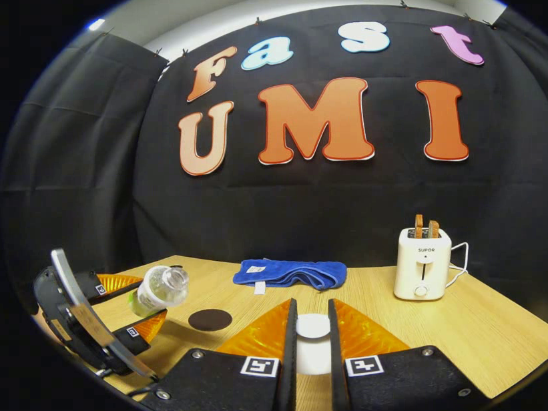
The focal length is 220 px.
Q: How far away from the viewer does the lid located at (313, 327) sit? Answer in a sentence.
A: The camera sees the lid located at (313, 327) at a depth of 0.11m.
Q: Which is the more distant of the spot at (466, 155) and the spot at (386, 253)? Answer in a sentence.
A: Comparing the spot at (386, 253) and the spot at (466, 155), the more distant object is the spot at (386, 253).
Q: Measure the straight-line distance from the spot at (373, 124) to the lid located at (313, 327). Answer in a sentence.
A: A straight line from the spot at (373, 124) to the lid located at (313, 327) would be 0.60m long.
Q: I'd like to know the distance between the spot at (288, 73) and the spot at (367, 264). Answer in a sentence.
A: The spot at (288, 73) and the spot at (367, 264) are 0.80m apart.
Q: Tell me the distance between the camera and the spot at (288, 73). Answer in a sentence.
A: Along the camera's viewing axis, the spot at (288, 73) is 0.64m out.
Q: Tell me how far into the scene the spot at (161, 194) sits, measured from the camera. Answer in a sentence.
A: Measured from the camera, the spot at (161, 194) is 0.88m away.
Q: Of the spot at (367, 264) and the spot at (213, 325), which is a longer way from the camera? Answer in a sentence.
A: Of the spot at (367, 264) and the spot at (213, 325), the one sitting further away is the spot at (367, 264).
